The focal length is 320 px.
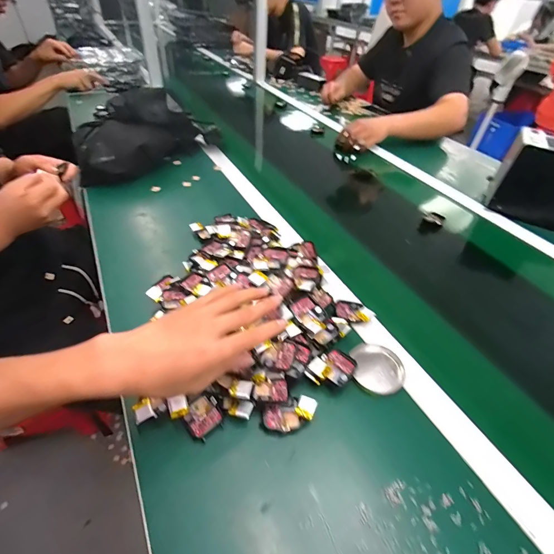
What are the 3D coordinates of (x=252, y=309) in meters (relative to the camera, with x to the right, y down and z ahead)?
(-0.025, 0.034, 0.335)

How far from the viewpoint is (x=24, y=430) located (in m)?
0.90

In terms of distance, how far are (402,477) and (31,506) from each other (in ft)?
3.50

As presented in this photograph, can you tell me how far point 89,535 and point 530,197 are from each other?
4.530ft

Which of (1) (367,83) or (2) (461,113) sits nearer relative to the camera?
(2) (461,113)

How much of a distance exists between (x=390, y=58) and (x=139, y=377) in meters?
1.48

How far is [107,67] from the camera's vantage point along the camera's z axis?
1227 mm

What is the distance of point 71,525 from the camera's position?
894 mm

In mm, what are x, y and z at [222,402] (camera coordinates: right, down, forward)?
(-59, 137, 354)

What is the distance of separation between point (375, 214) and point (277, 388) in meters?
1.28

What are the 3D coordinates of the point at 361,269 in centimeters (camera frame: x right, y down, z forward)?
(14.5, -1.3, 55.2)

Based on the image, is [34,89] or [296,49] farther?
[296,49]

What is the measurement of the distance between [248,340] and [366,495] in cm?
18.3

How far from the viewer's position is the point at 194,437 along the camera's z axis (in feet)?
1.09

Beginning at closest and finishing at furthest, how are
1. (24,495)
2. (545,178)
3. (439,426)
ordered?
(439,426) < (545,178) < (24,495)

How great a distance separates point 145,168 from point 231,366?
0.58 m

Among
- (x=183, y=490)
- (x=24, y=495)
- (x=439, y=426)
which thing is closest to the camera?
(x=183, y=490)

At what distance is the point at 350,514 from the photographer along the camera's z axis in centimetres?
29.2

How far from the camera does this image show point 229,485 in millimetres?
309

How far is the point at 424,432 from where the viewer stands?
1.132ft

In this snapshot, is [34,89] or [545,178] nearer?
[545,178]

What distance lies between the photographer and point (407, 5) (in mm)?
1032

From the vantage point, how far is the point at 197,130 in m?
0.80
